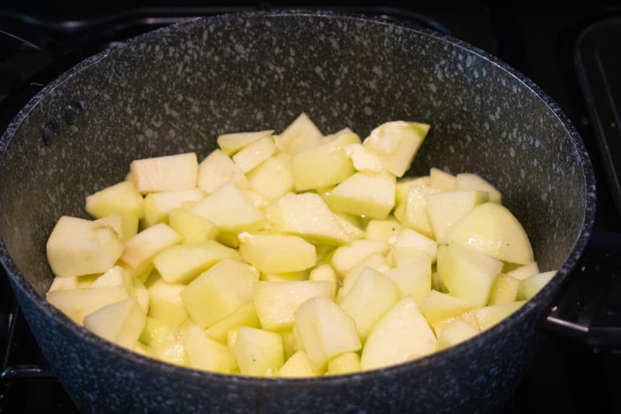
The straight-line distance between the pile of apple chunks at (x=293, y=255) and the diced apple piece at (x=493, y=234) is 0.08 m.
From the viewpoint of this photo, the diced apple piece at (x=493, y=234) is 0.41 m away.
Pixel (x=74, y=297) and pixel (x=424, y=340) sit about 0.13 m from each other.
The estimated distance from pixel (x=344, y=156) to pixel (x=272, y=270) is 0.06 m.
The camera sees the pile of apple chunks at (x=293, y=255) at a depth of 0.40 m.
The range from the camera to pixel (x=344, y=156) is 0.44 m.
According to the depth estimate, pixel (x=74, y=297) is 0.38 m from the camera.
